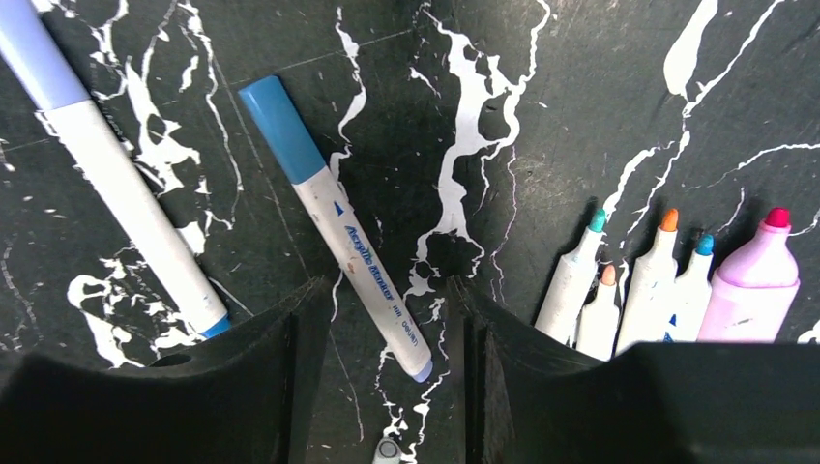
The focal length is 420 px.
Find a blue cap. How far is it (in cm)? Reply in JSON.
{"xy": [272, 108], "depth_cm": 11.8}
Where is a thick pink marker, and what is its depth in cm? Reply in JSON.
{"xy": [755, 282], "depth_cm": 13.3}
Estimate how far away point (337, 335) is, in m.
0.171
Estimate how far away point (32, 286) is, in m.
0.168
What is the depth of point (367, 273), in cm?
14.3
